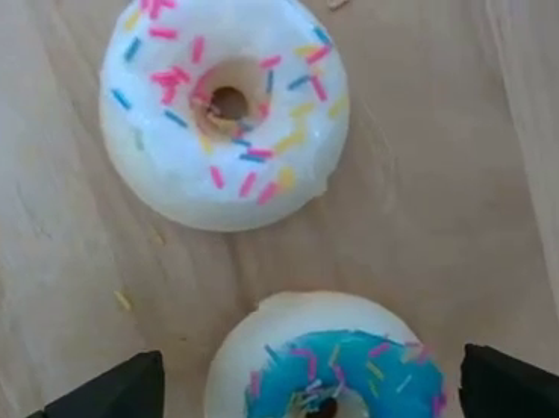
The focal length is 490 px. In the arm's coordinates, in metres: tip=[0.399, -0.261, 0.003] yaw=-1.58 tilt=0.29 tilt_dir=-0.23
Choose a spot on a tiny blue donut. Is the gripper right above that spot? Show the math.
Tiny blue donut: pixel (323, 409)
Going straight down, the gripper lands at: (308, 359)
Gap right in the image ≈ 0.003 m
Gap up in the image ≈ -0.010 m
Image right, in the arm's axes = (cos(yaw), sin(yaw)) = (cos(-1.58), sin(-1.58)) = (-0.009, -1.000)
Image up, in the arm's axes = (-sin(yaw), cos(yaw)) = (1.000, -0.009)
Move = gap right × image right + gap up × image up = 0.003 × (-0.009, -1.000) + (-0.010) × (1.000, -0.009) = (-0.010, -0.003) m
New position = tip + move = (0.399, -0.261) + (-0.010, -0.003) = (0.389, -0.264) m
Length of the move = √((-0.010)² + (-0.003)²) = 0.010 m
Lined up (within 0.02 m)? 0.010 < 0.02, so yes
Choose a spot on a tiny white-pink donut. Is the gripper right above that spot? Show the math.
Tiny white-pink donut: pixel (226, 108)
Going straight down, the gripper lands at: (308, 359)
Gap right in the image ≈ -0.017 m
Gap up in the image ≈ 0.052 m
Image right, in the arm's axes = (cos(yaw), sin(yaw)) = (cos(-1.58), sin(-1.58)) = (-0.009, -1.000)
Image up, in the arm's axes = (-sin(yaw), cos(yaw)) = (1.000, -0.009)
Move = gap right × image right + gap up × image up = -0.017 × (-0.009, -1.000) + 0.052 × (1.000, -0.009) = (0.052, 0.017) m
New position = tip + move = (0.399, -0.261) + (0.052, 0.017) = (0.451, -0.244) m
Length of the move = √(0.052² + 0.017²) = 0.055 m
Lined up (within 0.02 m)? 0.055 ≥ 0.02, so no
